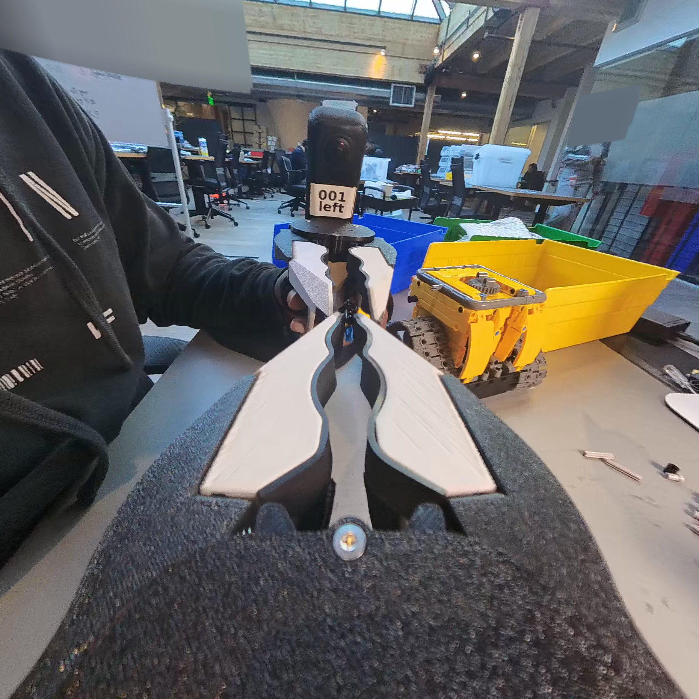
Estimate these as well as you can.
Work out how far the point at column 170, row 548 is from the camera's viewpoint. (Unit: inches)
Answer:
2.2 inches.
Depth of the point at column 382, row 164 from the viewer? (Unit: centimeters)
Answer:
264.9 centimeters.
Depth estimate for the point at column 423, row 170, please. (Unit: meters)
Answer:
4.113 meters.
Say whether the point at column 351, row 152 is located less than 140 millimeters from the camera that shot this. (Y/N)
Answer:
N.
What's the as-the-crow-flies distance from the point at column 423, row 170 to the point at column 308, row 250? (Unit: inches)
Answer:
184.7 inches.
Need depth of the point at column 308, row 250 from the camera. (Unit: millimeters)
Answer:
215 millimeters.
